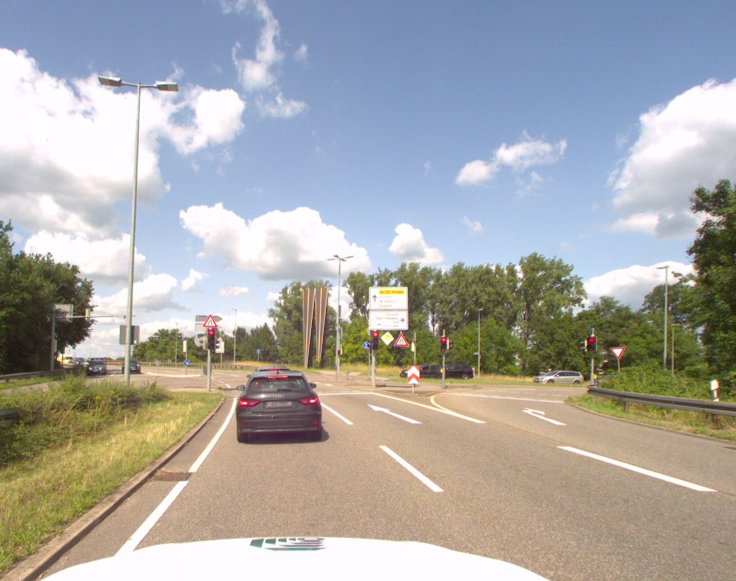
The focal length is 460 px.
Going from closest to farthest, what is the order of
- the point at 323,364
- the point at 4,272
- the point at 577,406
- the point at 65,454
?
the point at 65,454
the point at 577,406
the point at 4,272
the point at 323,364

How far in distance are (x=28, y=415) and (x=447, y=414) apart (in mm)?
10694

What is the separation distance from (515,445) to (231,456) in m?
5.28

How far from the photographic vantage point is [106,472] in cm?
508

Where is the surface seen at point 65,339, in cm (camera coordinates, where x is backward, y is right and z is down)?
(-5453, -4055, 599)

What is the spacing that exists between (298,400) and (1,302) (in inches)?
1296

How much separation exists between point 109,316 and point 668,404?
39525 millimetres

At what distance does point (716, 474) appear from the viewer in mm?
7085

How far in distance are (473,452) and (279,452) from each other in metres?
3.28

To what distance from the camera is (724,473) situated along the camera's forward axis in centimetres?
723

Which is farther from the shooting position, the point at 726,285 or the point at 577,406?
the point at 726,285

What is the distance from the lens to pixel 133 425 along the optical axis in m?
8.97

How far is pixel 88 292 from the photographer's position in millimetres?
52701

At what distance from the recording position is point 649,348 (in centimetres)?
8085

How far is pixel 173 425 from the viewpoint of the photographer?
30.8 feet

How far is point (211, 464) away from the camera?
21.2 feet

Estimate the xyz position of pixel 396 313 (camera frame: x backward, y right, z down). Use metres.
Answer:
(-27.37, 1.39, 1.34)

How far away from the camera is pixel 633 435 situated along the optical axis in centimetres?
1095

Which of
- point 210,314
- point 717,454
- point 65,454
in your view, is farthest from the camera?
point 210,314

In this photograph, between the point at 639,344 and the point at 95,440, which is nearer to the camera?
the point at 95,440

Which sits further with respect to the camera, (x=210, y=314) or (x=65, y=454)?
(x=210, y=314)

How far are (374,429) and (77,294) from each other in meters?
46.1

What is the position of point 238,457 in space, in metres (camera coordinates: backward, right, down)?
(-7.01, -2.14, 2.70)
